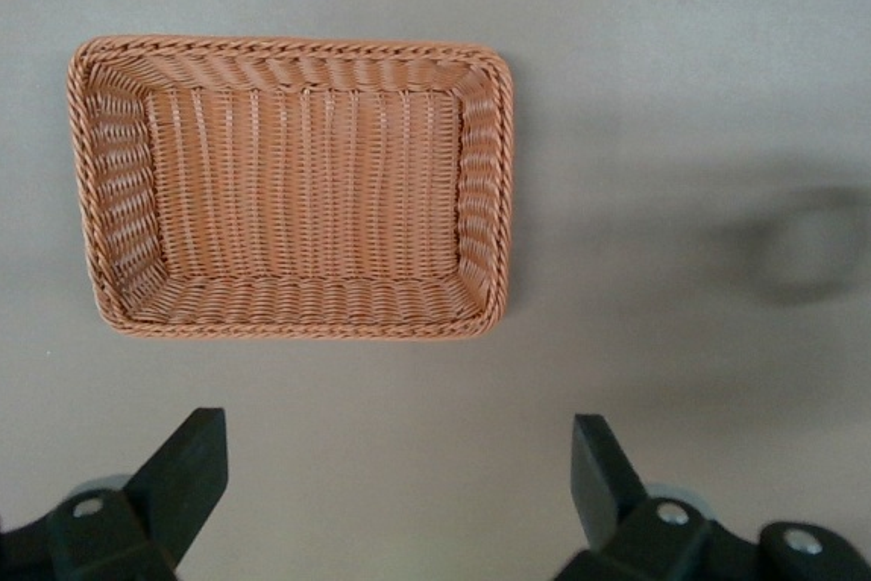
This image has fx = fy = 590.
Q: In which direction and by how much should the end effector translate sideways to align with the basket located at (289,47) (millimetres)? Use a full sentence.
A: The sideways correction needed to align the end effector with the basket located at (289,47) is 105 mm to the left.
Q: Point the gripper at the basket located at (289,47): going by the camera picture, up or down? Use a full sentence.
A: To point right at the basket located at (289,47), the image-frame shift for the gripper is up.
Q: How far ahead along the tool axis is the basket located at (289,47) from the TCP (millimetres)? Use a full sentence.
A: Along where the gripper points, the separation between its tips and the basket located at (289,47) is 306 mm.
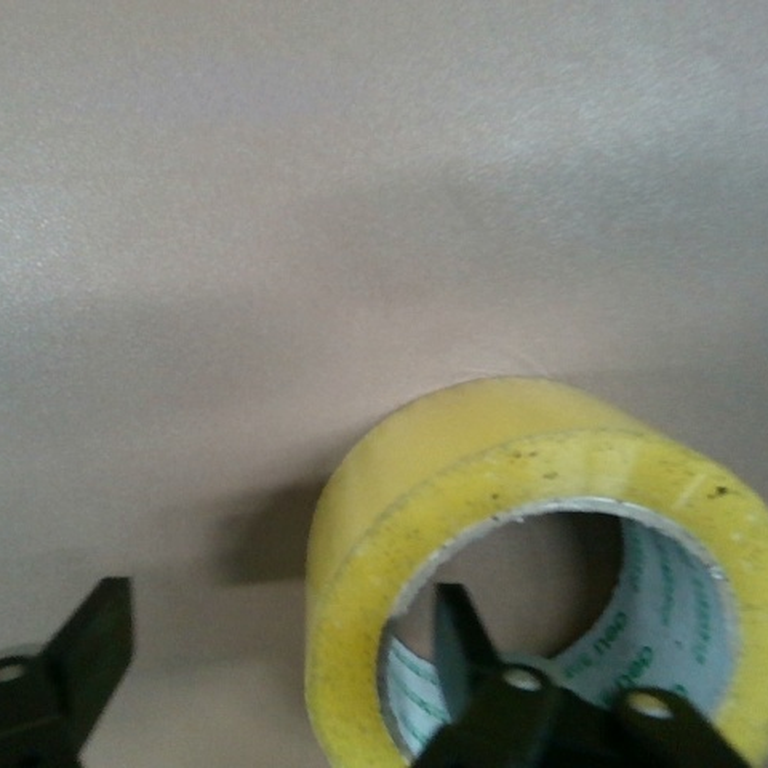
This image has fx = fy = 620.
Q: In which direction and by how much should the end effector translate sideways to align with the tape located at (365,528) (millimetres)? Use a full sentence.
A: The sideways correction needed to align the end effector with the tape located at (365,528) is 19 mm to the right.
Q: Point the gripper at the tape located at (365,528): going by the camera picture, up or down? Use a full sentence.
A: To point right at the tape located at (365,528), the image-frame shift for the gripper is up.
